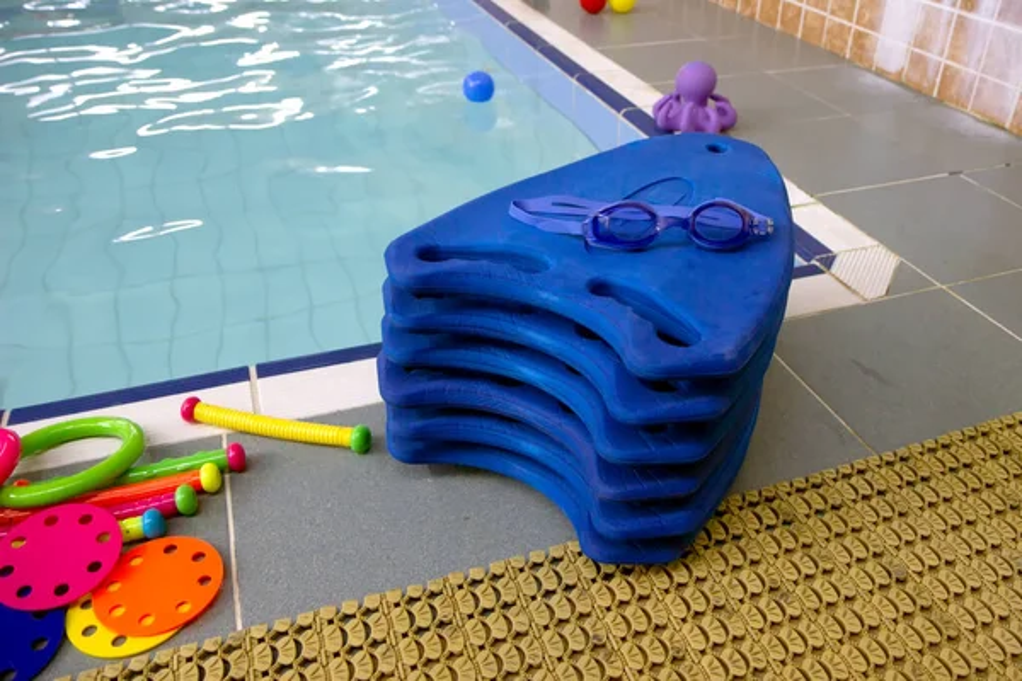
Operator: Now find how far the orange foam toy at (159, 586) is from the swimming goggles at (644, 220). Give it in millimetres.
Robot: Straight-line distance, the swimming goggles at (644, 220) to the orange foam toy at (159, 586): 582 mm.
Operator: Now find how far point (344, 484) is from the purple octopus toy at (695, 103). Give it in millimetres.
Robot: Straight-line distance, the purple octopus toy at (695, 103) to point (344, 484): 1122 mm.
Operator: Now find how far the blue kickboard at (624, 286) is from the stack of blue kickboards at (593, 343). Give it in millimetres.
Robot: Straight-line distance, the stack of blue kickboards at (593, 343) to the blue kickboard at (624, 286): 60 mm.
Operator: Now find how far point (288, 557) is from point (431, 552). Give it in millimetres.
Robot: Straight-line distance, point (431, 552) to point (288, 557): 140 mm.
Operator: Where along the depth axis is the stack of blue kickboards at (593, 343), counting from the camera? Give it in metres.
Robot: The distance between the lens and the stack of blue kickboards at (593, 343) is 1.223 m.
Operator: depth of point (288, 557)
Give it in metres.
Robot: In this image, the depth of point (288, 557) is roughly 1.282 m.
